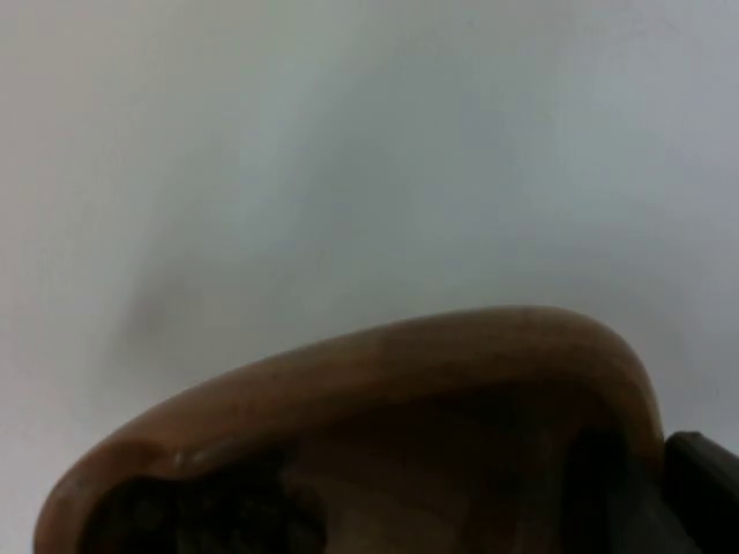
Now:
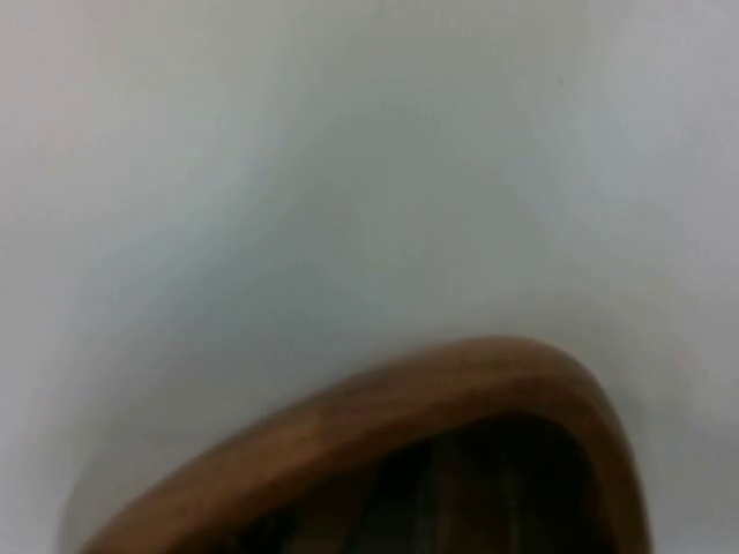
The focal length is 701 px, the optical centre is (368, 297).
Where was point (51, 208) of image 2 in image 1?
[158, 244]
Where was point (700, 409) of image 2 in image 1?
[675, 377]
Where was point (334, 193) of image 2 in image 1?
[365, 220]
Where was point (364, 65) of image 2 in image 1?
[382, 121]
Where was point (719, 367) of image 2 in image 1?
[690, 342]
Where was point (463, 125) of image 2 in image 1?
[463, 161]
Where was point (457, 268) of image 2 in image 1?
[465, 272]
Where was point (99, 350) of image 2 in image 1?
[196, 348]
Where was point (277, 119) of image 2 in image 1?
[319, 167]
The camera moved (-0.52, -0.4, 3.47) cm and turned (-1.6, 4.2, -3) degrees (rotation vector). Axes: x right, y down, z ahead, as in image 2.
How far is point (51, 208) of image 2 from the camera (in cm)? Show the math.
Same point in image 1: (158, 244)
Lens distortion: small
With the camera's turn undone = (158, 244) rotated by (1.6, -4.2, 3) degrees = (104, 210)
Shift in x = 104 − 51 = 53 px
Pixels from centre = 104 − 368 = -264 px
Depth = (focal length × move right − pixels from centre × move ahead) / shift = (701 × (-0.52) − (-264) × 3.47) / 53 = (-364.52 − (-916.08)) / 53 = 551.56 / 53 = 10.4 cm
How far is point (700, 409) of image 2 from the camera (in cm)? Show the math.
Same point in image 1: (675, 377)
Lens distortion: small
With the camera's turn undone = (675, 377) rotated by (1.6, -4.2, 3) degrees = (611, 369)
Shift in x = 611 − 700 = -89 px
Pixels from centre = 611 − 368 = 243 px
Depth = (focal length × move right − pixels from centre × move ahead) / shift = (701 × (-0.52) − 243 × 3.47) / (-89) = (-364.52 − 843.21) / (-89) = -1207.73 / (-89) = 13.6 cm
